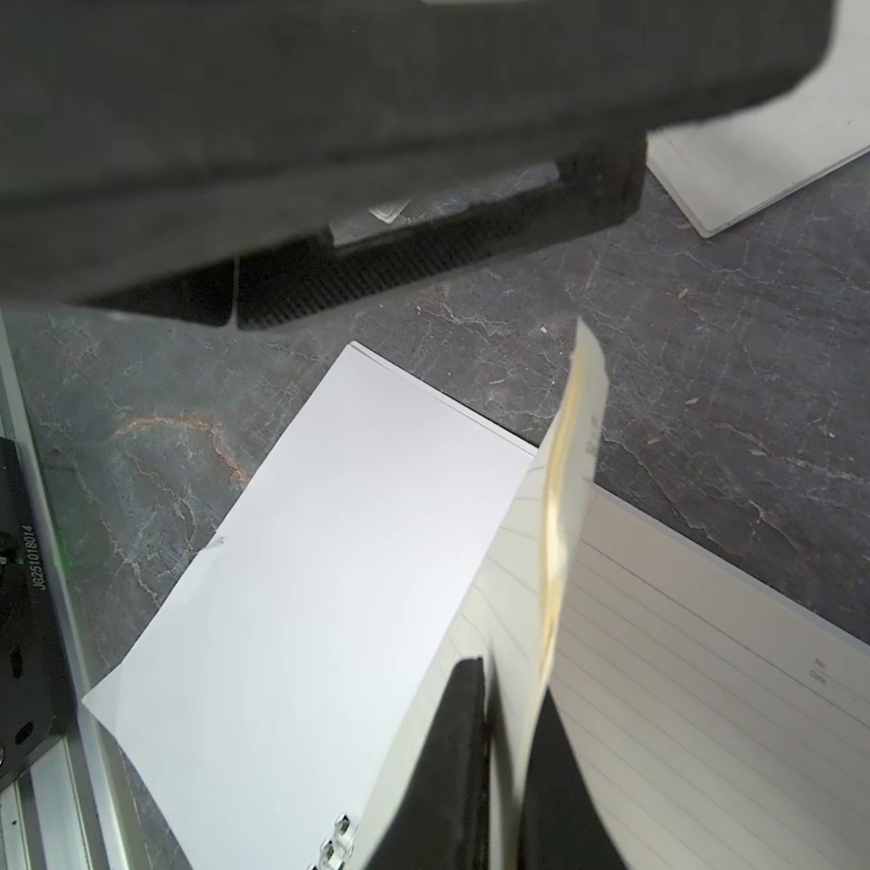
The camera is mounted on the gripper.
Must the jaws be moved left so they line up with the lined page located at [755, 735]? No
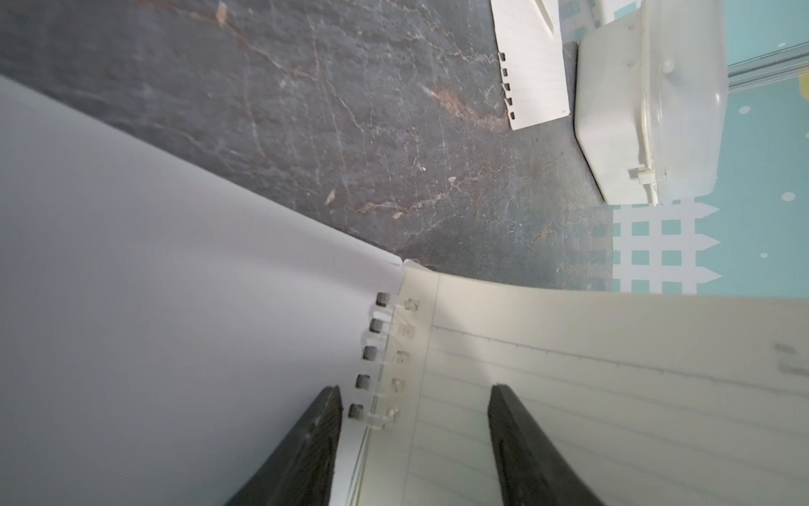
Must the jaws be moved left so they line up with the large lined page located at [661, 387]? No
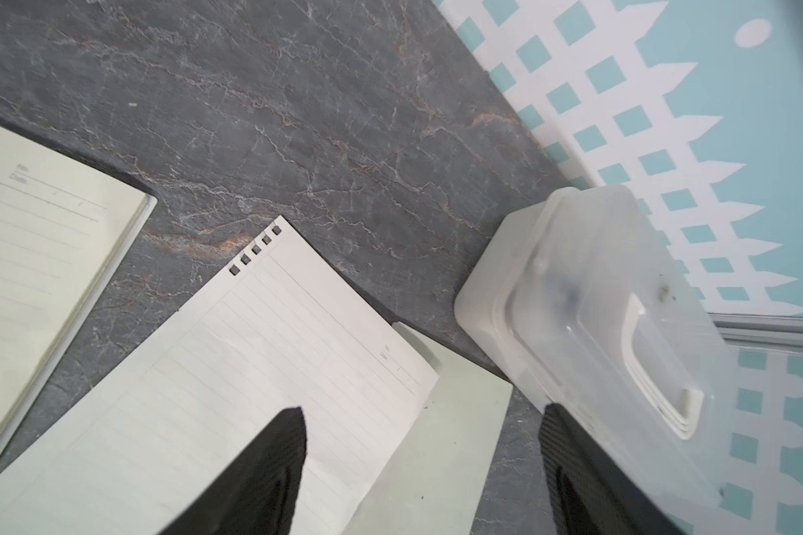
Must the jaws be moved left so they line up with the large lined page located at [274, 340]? Yes
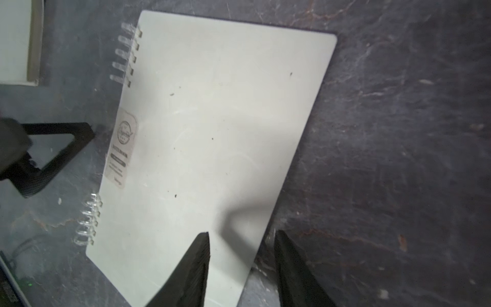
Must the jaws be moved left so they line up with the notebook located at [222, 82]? Yes
